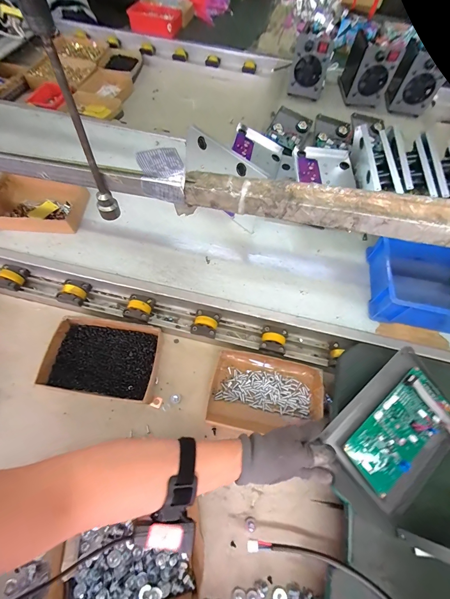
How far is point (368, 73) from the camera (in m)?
0.88
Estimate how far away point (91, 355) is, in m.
0.54
